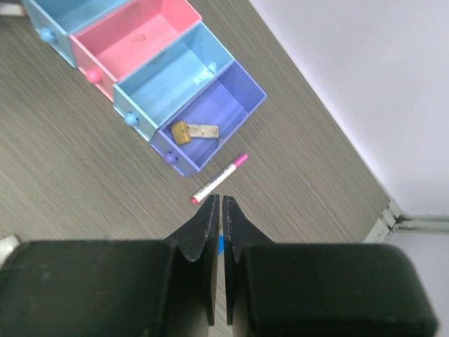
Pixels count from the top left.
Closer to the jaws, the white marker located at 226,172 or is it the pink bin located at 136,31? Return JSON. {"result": "white marker"}
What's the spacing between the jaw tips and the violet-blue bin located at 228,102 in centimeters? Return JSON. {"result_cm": 35.3}
